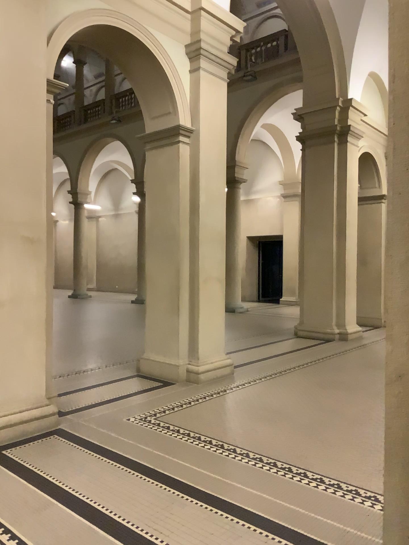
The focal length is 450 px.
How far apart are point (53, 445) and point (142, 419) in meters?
0.88

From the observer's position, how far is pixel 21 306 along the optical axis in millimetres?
3920

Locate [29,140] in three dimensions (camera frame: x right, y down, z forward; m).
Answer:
(-1.52, -1.10, 3.96)

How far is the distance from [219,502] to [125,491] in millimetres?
615

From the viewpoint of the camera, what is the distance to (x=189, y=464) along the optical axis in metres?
3.34

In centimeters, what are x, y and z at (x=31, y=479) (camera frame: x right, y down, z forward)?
(-117, 145, 311)

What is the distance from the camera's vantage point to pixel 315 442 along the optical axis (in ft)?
12.2

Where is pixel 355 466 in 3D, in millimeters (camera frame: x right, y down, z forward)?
(1100, 1445, 3283)

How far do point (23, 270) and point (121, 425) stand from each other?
64.3 inches

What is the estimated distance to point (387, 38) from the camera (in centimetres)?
160

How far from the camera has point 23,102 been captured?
3.93 meters

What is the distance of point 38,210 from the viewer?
398cm

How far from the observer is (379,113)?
1.65 metres

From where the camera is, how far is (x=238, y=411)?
14.8 ft

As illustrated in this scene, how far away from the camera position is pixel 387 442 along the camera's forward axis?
160 cm

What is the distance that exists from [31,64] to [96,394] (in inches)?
131
